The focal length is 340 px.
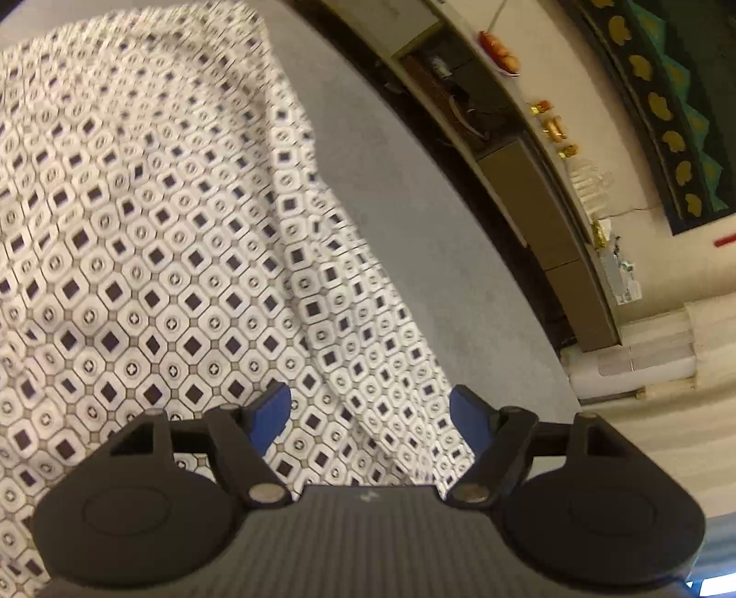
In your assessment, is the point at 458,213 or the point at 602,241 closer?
the point at 458,213

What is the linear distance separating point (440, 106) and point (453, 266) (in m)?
1.21

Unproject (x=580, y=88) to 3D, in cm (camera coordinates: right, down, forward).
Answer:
(93.7, -99.7, 106.1)

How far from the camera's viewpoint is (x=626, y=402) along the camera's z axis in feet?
5.08

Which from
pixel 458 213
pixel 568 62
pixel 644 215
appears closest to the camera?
pixel 458 213

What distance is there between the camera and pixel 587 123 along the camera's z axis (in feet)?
3.81

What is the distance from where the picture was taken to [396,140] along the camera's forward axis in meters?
0.22

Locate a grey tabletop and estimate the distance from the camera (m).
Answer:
(414,230), 0.200 m

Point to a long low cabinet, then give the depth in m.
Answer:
(543, 216), 1.217 m

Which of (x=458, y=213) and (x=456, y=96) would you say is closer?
(x=458, y=213)

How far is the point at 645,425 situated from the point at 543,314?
0.94m

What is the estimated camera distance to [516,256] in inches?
58.98

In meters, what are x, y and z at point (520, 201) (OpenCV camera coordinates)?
(0.596, -0.436, 1.218)

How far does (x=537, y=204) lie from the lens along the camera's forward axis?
119.4cm

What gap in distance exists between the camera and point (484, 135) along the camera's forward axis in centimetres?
116.6

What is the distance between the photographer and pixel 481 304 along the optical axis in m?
0.24

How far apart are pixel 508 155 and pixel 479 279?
1.12m

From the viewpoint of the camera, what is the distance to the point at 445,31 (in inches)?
38.59

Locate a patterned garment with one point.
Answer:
(152, 258)

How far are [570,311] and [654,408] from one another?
860 millimetres
